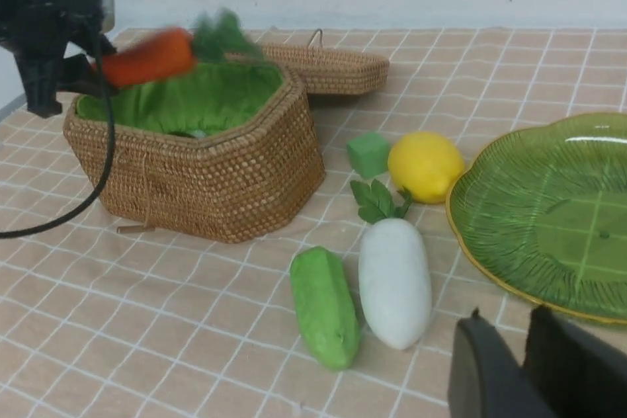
Find the depth of the light-green cucumber at pixel x=324, y=306.
(A) 23.7 cm
(B) 48.0 cm
Answer:
B
If you measured the carrot at pixel x=159, y=58 with a tape, what would you get along its longest side?
(A) 8.5 cm
(B) 13.8 cm
Answer:
A
How wide does the carrot at pixel x=159, y=58 measure?
(A) 1.7 cm
(B) 0.4 cm
(C) 0.8 cm
(D) 3.7 cm
Answer:
D
More than 10 cm wide: is that true of the light-green cucumber at pixel x=324, y=306?
(A) No
(B) Yes
Answer:
A
How far are the light-green cucumber at pixel x=324, y=306 and the carrot at pixel x=159, y=58 from each other?
(A) 26.5 cm
(B) 54.1 cm
(C) 110.5 cm
(D) 225.6 cm
Answer:
A
